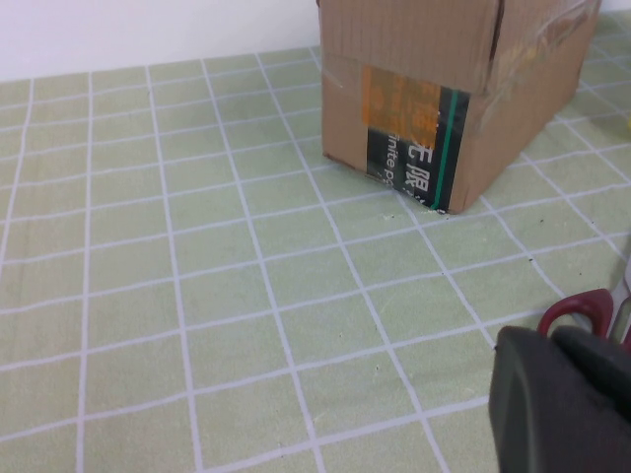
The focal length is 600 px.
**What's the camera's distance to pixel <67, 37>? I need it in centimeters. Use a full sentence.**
Along the camera's viewing axis, pixel <67, 37> is 51.3 cm out.

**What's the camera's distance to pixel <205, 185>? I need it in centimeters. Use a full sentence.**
Along the camera's viewing axis, pixel <205, 185> is 39.8 cm out.

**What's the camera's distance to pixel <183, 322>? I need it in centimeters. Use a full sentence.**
Along the camera's viewing axis, pixel <183, 322> is 30.8 cm out.

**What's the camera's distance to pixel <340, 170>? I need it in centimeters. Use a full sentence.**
Along the camera's viewing axis, pixel <340, 170> is 40.4 cm out.

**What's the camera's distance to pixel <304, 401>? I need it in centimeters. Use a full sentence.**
Along the camera's viewing axis, pixel <304, 401> is 27.0 cm out.

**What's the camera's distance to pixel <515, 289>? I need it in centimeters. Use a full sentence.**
Along the camera's viewing axis, pixel <515, 289> is 31.6 cm out.

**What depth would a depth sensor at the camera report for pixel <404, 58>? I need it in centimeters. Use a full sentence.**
Relative to the camera, pixel <404, 58> sits at a depth of 31.9 cm.

